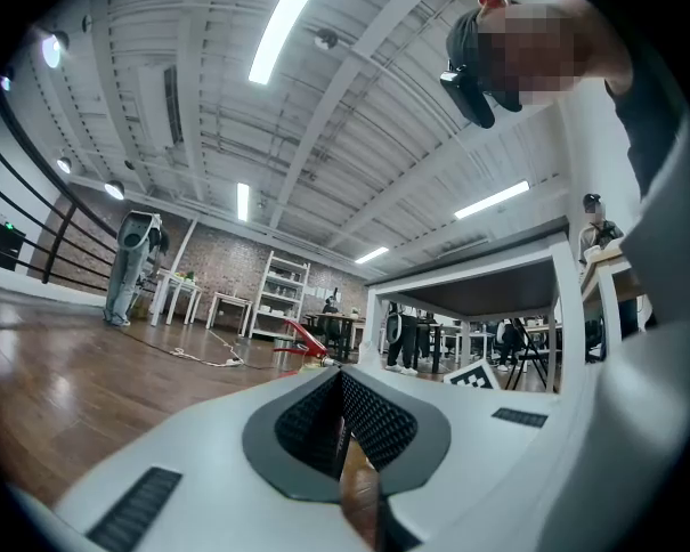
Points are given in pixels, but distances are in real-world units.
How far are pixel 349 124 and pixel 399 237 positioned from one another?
10.119 ft

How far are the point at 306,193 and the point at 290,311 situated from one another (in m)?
2.837

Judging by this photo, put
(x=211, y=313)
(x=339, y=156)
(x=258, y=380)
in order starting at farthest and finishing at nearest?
(x=211, y=313) → (x=339, y=156) → (x=258, y=380)

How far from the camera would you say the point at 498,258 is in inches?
15.21

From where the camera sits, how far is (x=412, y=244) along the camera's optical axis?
174.85 inches

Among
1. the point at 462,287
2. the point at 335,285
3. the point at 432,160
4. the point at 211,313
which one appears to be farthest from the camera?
the point at 335,285

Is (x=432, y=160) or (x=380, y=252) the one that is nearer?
(x=432, y=160)

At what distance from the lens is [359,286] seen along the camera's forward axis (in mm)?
5846

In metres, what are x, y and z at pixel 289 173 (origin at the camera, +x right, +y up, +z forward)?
(-0.891, 1.649, 2.463)

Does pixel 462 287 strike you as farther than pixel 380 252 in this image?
No

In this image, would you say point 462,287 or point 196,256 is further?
point 196,256

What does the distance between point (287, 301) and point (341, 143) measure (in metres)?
3.477

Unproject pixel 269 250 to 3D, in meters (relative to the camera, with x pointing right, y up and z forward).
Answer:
(-2.054, 0.709, 4.444)

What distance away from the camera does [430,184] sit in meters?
2.671

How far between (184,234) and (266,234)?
2.164 meters

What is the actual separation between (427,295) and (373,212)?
9.048 ft

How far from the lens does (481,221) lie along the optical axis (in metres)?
2.904

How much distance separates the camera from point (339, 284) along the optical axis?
5.424 m

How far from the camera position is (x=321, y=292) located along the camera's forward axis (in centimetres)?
501.8

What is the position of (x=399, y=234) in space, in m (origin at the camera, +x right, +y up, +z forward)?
(1.428, 1.091, 4.318)

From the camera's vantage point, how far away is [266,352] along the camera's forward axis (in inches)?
86.86

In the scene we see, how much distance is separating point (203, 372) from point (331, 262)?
465.3 centimetres

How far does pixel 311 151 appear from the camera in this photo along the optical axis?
238.4 cm
